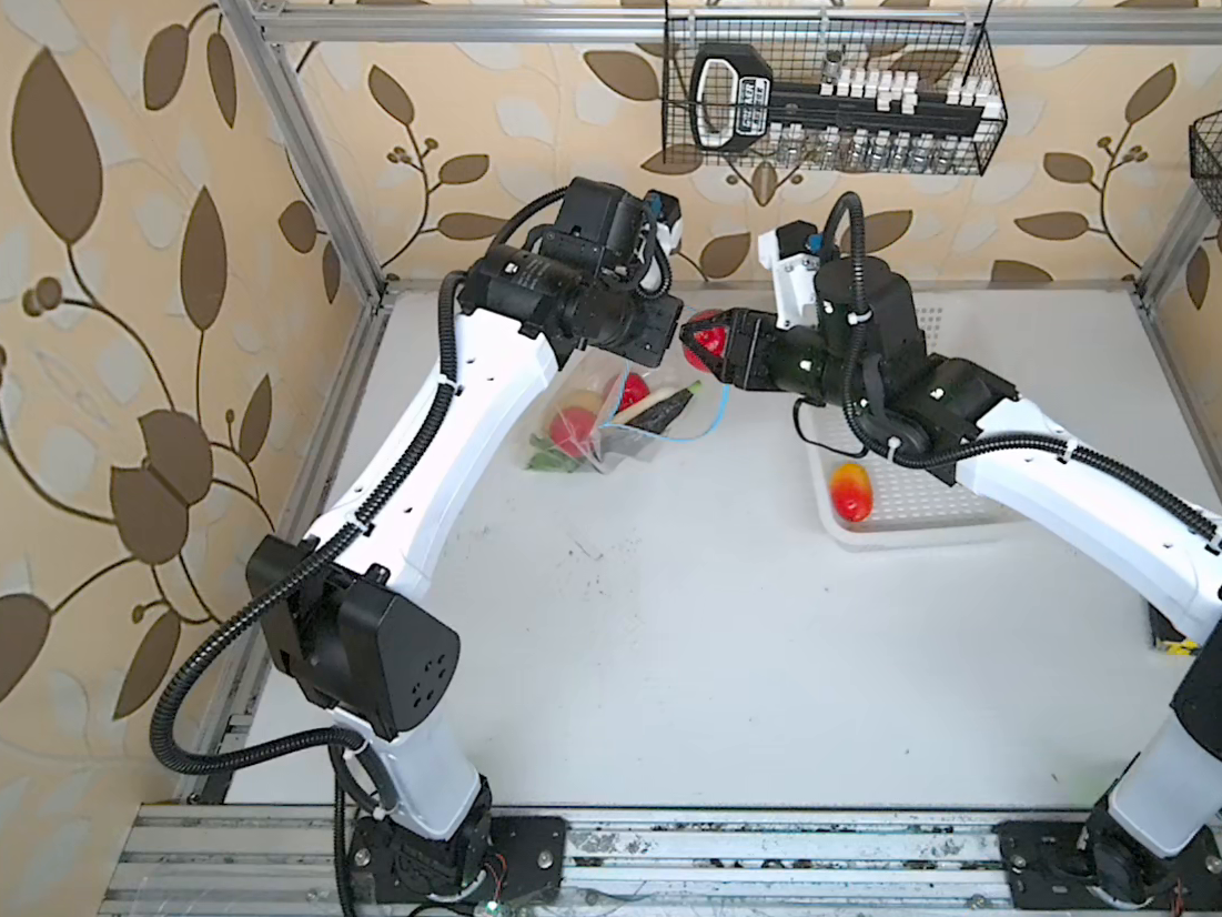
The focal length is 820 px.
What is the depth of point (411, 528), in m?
0.460
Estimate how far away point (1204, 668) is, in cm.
45.3
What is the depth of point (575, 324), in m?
0.552
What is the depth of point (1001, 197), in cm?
113.7
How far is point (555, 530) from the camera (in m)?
0.977
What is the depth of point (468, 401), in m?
0.500
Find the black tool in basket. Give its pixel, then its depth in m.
(854, 120), 0.844 m
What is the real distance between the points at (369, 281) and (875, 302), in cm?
91.8
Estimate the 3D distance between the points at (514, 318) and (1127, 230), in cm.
100.0
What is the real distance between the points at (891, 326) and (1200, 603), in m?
0.248
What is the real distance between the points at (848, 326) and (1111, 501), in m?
0.199
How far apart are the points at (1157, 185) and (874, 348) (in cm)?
76.2
